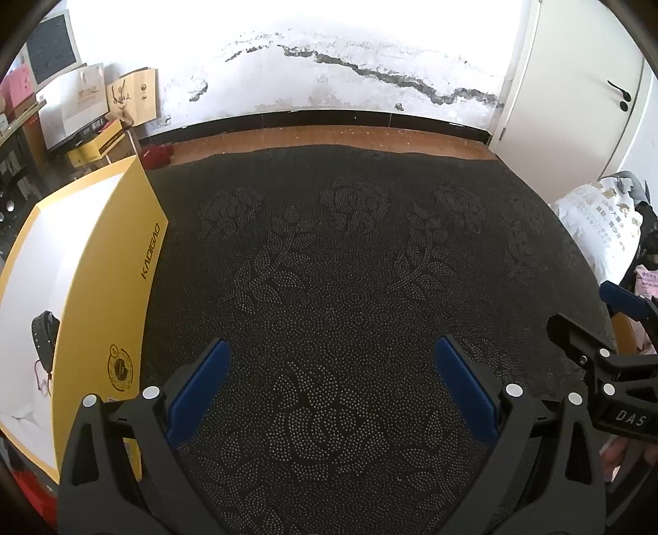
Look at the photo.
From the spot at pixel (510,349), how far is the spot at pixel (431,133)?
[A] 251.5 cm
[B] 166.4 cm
[B] 166.4 cm

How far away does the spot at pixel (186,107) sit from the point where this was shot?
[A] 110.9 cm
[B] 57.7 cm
[A] 110.9 cm

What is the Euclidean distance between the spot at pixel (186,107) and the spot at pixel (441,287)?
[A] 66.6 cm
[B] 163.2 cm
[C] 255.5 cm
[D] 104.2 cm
[B] 163.2 cm

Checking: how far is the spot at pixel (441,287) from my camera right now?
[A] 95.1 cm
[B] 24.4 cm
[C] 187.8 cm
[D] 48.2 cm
[B] 24.4 cm

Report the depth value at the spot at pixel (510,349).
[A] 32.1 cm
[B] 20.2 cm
[B] 20.2 cm

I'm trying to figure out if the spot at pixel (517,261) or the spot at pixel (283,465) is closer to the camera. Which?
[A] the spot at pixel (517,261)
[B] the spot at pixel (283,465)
[B] the spot at pixel (283,465)

